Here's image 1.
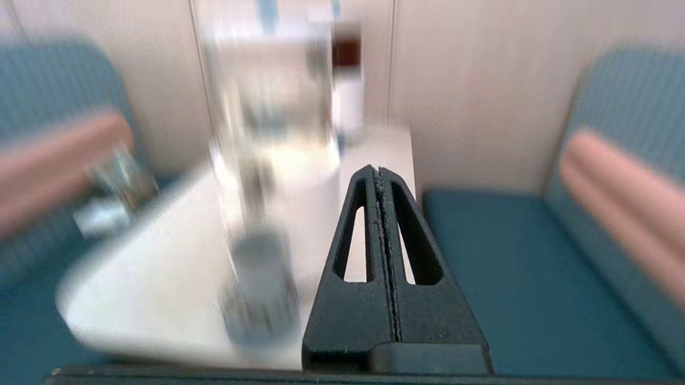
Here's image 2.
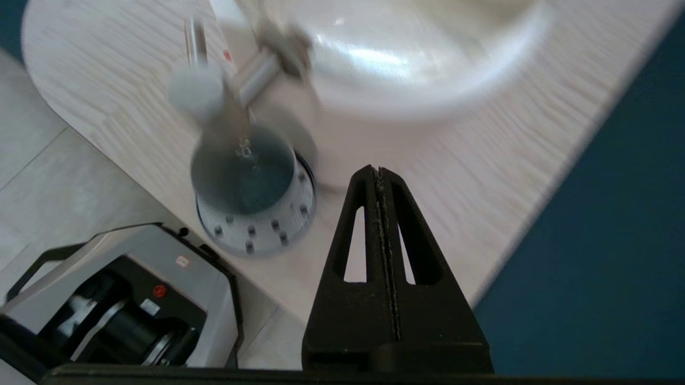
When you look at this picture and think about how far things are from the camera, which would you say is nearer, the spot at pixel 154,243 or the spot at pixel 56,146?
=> the spot at pixel 154,243
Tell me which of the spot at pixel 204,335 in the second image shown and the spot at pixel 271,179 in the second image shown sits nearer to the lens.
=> the spot at pixel 271,179 in the second image shown
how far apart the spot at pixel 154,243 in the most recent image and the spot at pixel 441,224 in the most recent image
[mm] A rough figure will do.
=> 742 millimetres
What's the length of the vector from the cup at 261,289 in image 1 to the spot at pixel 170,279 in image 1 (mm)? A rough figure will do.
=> 242 millimetres
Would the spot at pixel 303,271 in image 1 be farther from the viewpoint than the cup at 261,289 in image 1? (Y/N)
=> Y
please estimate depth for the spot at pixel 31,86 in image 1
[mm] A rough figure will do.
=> 1145 millimetres
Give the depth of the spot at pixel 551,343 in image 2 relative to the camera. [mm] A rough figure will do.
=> 704 millimetres
